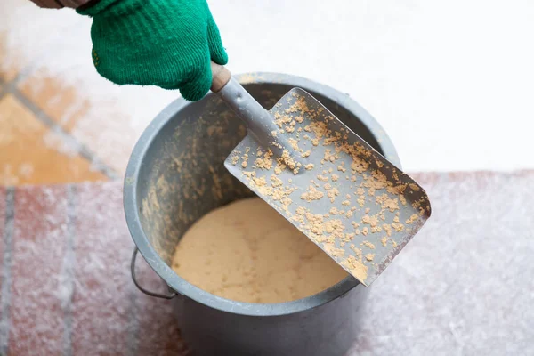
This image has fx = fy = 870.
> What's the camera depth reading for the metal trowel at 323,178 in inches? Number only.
36.8
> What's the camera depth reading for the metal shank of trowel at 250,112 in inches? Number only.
35.0
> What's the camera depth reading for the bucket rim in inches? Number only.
33.7
